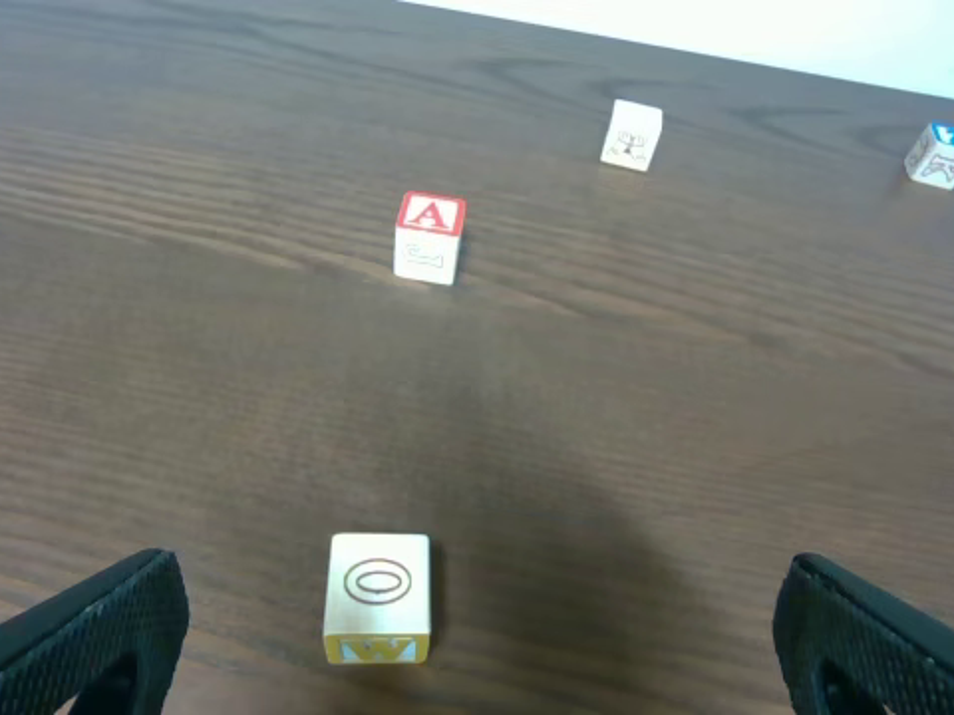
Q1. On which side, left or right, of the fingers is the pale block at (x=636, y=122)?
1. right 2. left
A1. 1.

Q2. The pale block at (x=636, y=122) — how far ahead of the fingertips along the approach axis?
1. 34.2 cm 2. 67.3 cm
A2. 1.

